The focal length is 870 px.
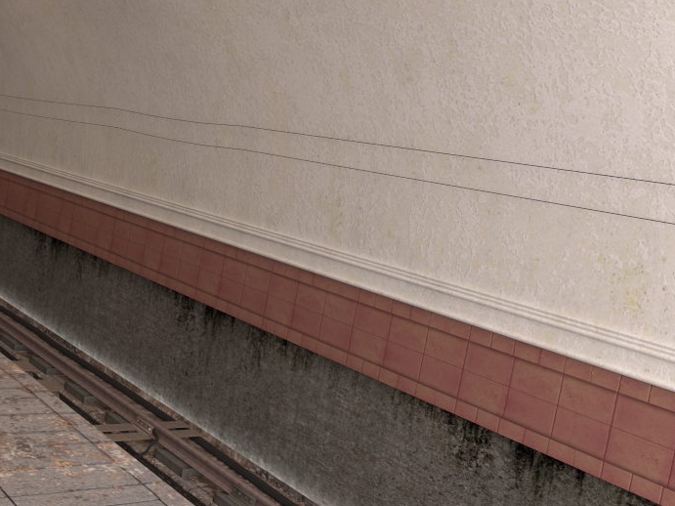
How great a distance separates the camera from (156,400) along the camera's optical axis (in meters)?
9.57

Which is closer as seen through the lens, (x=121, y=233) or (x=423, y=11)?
(x=423, y=11)

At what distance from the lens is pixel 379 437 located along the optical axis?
7.20m

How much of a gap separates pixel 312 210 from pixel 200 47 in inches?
82.8

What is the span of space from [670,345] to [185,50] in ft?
18.1

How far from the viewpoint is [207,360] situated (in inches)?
356

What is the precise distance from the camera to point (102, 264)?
35.8ft

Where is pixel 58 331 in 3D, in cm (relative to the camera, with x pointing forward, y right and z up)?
(1166, -381, -108)

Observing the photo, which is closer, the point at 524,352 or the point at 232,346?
the point at 524,352

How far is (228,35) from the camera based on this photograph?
26.2 ft

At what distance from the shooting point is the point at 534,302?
20.0 ft

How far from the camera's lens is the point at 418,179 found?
22.3ft

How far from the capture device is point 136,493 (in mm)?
4625

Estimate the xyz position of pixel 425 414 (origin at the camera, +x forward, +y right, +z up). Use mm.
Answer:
(6866, 676, -1251)

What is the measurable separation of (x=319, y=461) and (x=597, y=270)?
3178 millimetres

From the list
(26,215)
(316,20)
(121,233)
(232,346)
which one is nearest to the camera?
(316,20)

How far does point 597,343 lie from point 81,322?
741cm

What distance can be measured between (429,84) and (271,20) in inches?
68.9

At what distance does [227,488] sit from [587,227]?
147 inches

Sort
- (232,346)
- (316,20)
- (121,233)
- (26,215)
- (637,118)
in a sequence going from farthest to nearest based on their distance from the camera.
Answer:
(26,215), (121,233), (232,346), (316,20), (637,118)

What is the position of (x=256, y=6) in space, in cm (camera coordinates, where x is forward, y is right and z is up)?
(739, -70, 214)

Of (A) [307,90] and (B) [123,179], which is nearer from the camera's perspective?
(A) [307,90]

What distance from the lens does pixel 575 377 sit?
5.84 meters
